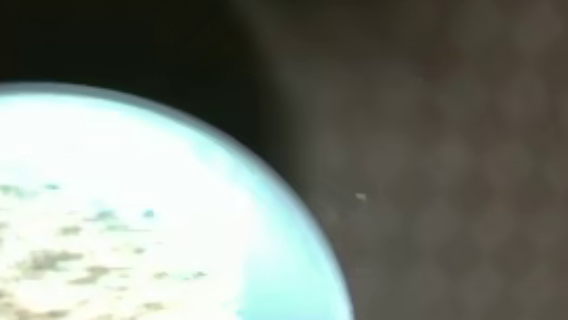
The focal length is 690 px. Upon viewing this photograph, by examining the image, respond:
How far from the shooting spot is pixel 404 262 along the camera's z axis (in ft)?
0.633

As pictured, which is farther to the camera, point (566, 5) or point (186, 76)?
point (566, 5)

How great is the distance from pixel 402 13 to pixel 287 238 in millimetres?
68

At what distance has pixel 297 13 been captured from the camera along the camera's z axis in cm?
16.8

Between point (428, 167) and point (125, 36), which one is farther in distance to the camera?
point (428, 167)

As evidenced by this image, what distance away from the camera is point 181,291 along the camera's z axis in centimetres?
15.6

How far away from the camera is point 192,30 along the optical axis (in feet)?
0.526

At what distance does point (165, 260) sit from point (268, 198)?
0.033 metres

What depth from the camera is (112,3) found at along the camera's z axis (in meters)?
0.153

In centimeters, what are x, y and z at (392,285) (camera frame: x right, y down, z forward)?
(2.8, 3.4, 19.3)

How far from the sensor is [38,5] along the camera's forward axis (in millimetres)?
148

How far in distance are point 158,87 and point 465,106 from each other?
0.264ft

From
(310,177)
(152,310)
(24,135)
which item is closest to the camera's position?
(24,135)

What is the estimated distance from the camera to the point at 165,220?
150 millimetres

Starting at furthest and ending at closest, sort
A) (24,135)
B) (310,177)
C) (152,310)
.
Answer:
(310,177) → (152,310) → (24,135)

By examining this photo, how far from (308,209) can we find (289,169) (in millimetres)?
12

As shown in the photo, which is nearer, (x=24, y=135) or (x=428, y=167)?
(x=24, y=135)

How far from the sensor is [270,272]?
15.4cm

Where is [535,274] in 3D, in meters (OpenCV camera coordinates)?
(0.069, 0.033, 0.207)

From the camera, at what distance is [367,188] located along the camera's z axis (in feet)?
0.605

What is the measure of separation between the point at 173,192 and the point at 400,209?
6.8 cm

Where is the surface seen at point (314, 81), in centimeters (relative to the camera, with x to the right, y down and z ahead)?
(0.7, -1.9, 17.3)
